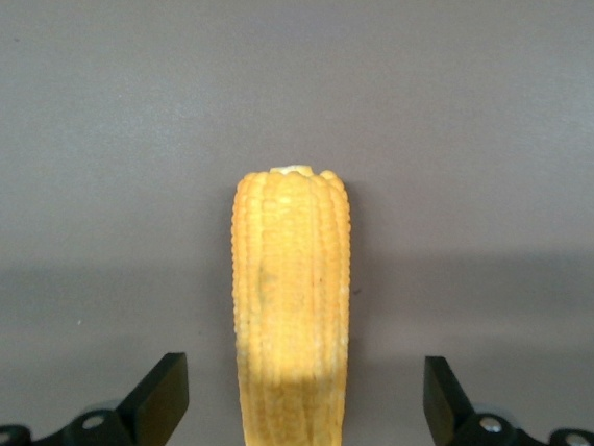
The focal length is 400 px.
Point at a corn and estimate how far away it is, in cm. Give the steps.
Position in the image: (290, 221)
Edge pixels: (234, 316), (348, 316)
Size in pixels = 348 - 234 = 114 px
Real size ≈ 4.7 cm
Depth = focal length × real size / size in pixels = 400 × 4.7 / 114 = 16.5 cm
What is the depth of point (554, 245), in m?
0.198
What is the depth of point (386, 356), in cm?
20.4
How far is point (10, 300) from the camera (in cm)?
20.8
